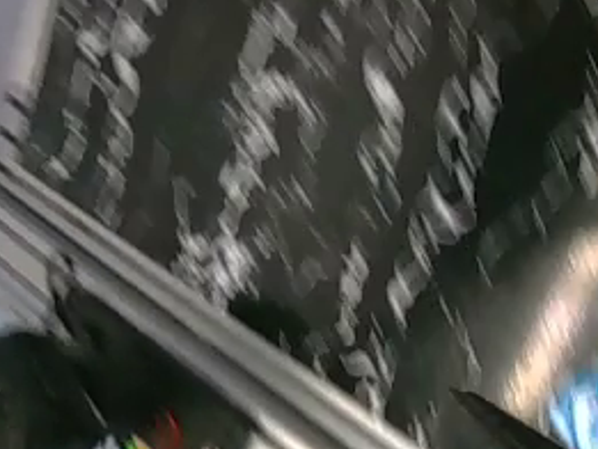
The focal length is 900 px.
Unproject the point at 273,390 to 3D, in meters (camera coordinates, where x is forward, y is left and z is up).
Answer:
(0.579, 0.017, -0.108)

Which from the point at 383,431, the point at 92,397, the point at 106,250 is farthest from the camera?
the point at 106,250

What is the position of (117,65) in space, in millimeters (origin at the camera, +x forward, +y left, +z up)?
(660, 133, 116)

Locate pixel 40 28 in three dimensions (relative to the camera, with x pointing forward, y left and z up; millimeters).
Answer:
(718, 208, 156)

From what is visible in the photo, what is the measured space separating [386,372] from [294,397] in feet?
0.24

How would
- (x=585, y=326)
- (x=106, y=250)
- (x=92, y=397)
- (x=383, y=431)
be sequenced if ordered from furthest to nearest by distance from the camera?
1. (x=106, y=250)
2. (x=92, y=397)
3. (x=383, y=431)
4. (x=585, y=326)

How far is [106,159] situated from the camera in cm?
67.3

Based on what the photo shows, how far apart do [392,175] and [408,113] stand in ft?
0.12

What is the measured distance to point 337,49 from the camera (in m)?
0.54

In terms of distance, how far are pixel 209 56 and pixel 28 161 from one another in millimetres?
216

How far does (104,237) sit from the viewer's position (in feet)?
2.22

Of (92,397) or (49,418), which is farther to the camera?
(92,397)

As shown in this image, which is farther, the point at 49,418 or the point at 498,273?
the point at 49,418

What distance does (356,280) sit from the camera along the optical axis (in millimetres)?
538

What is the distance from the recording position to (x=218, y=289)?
0.61m

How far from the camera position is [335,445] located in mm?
551

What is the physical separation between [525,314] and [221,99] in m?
0.25

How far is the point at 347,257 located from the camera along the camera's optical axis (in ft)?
1.78

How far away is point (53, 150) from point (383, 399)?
0.35 m

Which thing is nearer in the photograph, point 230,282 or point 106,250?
point 230,282

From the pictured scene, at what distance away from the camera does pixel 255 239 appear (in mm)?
585

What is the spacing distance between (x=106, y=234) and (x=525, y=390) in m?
0.34

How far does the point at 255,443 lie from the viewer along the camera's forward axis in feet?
1.93
